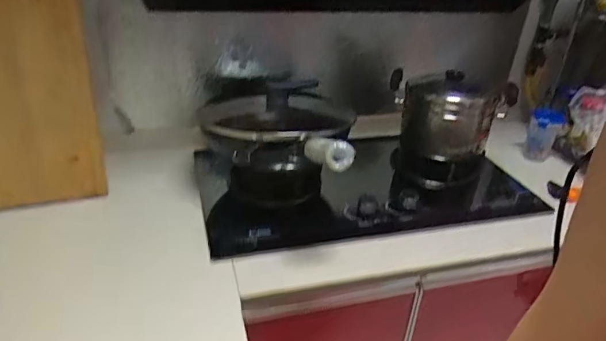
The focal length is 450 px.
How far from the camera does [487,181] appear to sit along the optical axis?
1508 millimetres

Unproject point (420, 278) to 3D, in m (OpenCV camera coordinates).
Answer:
(0.223, 0.204, 0.854)

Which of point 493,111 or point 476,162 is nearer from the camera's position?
point 493,111

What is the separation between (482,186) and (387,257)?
0.814m

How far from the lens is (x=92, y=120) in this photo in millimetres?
921

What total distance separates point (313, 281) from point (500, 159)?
0.795 meters

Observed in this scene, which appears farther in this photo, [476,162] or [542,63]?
[542,63]

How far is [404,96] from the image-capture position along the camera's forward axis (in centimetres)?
105.7

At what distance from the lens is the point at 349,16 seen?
112.4 cm

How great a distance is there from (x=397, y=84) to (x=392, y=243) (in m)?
0.389

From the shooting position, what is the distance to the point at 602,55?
1.191m

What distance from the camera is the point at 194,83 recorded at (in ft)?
3.438

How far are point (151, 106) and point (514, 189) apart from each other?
1.062m

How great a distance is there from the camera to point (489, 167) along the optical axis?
1495mm

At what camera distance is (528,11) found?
123.2 cm

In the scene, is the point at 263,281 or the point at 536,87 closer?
the point at 263,281

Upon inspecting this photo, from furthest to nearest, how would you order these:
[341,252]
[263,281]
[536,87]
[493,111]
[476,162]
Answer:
[536,87] → [476,162] → [493,111] → [341,252] → [263,281]

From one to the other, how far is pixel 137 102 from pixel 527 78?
43.22 inches

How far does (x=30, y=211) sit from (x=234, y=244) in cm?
43.0

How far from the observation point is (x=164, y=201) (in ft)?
3.306

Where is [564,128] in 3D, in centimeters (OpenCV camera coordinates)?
(68.8, -11.1, 118.7)

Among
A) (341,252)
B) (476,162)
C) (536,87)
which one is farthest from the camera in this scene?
(536,87)

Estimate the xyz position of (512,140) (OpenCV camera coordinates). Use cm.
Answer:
(60.6, -8.7, 130.4)
